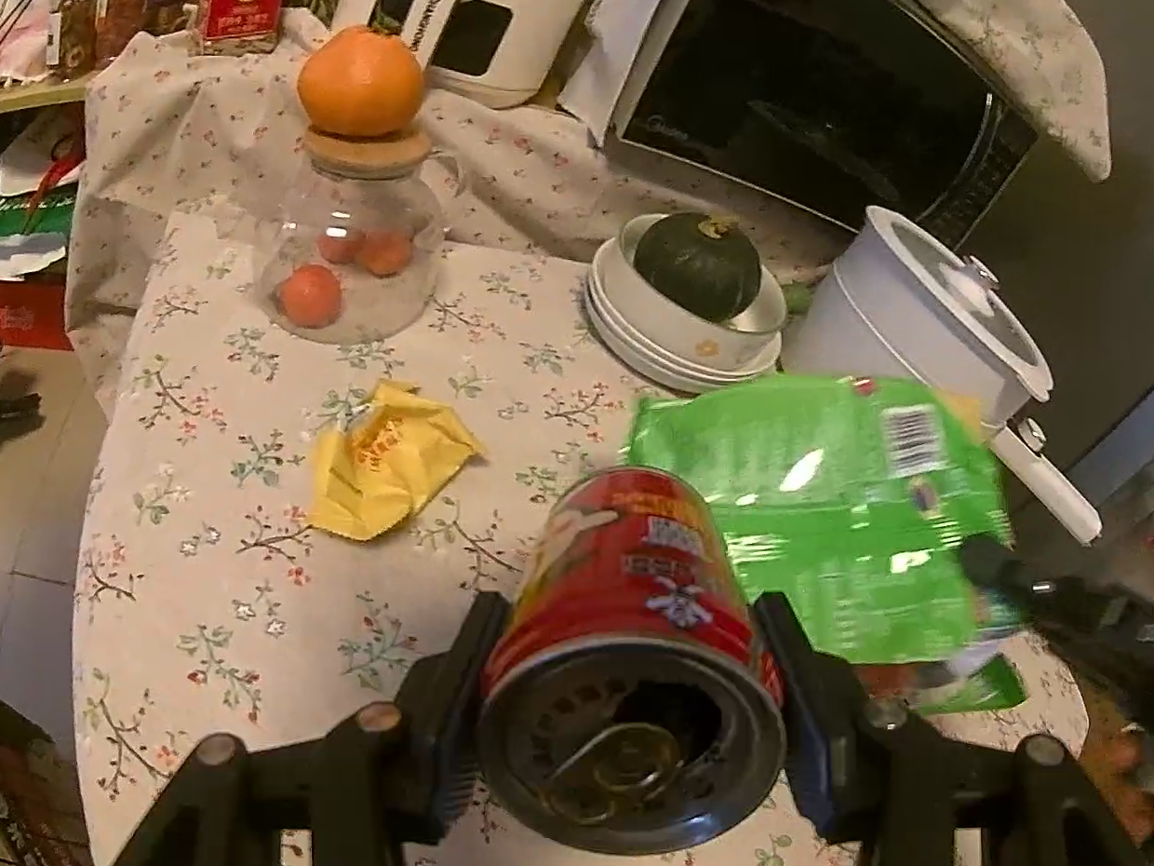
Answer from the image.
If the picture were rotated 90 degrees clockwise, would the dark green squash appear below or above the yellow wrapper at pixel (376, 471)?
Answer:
below
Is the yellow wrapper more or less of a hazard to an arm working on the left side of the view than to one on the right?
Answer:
more
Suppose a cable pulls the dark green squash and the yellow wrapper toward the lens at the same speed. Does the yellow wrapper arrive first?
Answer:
yes
